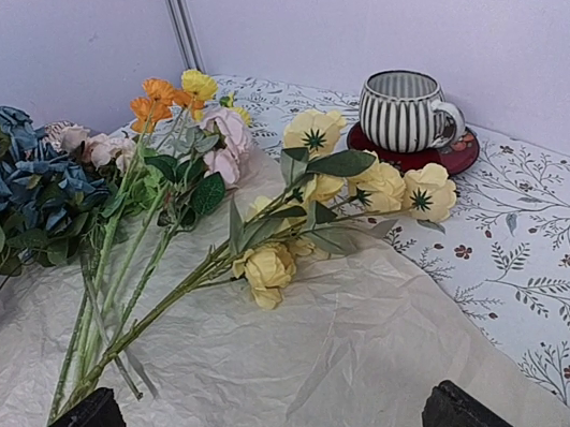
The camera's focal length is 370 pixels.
What's the depth to pixel (97, 41), in cm? around 59.0 cm
How far is pixel (97, 41) from pixel (64, 88), in cm? around 11.1 cm
What is the distance between pixel (424, 138) and pixel (566, 47), measured point to point, in cm? around 21.2 cm
Which one's nearer, pixel (278, 283) or pixel (424, 138)? pixel (278, 283)
Quick one: depth of pixel (317, 166), in cm? around 28.7 cm
